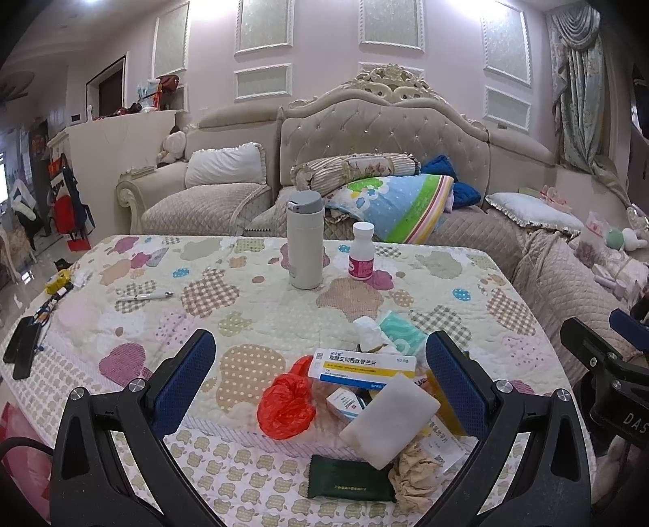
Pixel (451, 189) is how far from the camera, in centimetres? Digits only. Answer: 112.2
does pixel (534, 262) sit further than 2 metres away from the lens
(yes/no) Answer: no
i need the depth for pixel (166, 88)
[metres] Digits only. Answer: 1.406
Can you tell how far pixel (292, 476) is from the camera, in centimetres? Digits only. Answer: 18.9
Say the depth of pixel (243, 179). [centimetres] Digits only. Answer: 162.0
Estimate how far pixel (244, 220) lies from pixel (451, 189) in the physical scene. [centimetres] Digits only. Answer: 111.1
